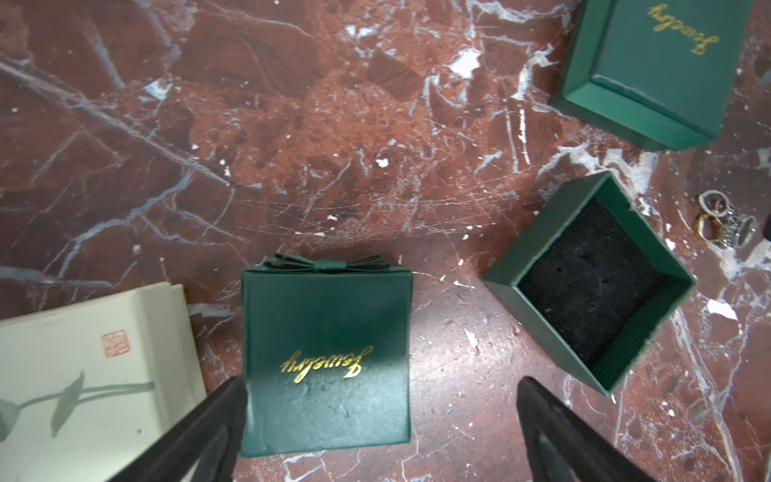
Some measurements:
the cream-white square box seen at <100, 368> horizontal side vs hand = left
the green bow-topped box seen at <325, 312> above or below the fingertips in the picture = above
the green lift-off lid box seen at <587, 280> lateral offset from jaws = right 0.120 m
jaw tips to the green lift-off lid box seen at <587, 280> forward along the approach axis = 0.069 m
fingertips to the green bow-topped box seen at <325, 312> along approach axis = 0.042 m
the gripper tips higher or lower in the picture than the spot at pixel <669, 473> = higher
